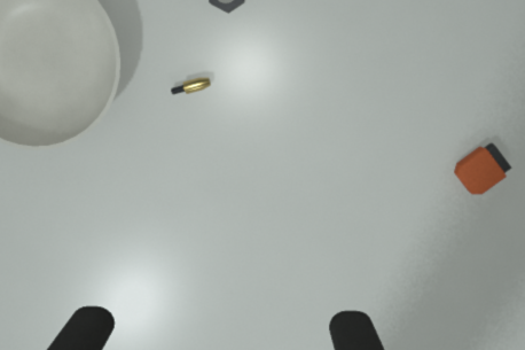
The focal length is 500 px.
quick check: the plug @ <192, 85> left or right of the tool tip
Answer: left
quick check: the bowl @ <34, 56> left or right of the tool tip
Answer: left
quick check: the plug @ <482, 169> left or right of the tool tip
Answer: right
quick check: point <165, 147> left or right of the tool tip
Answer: left
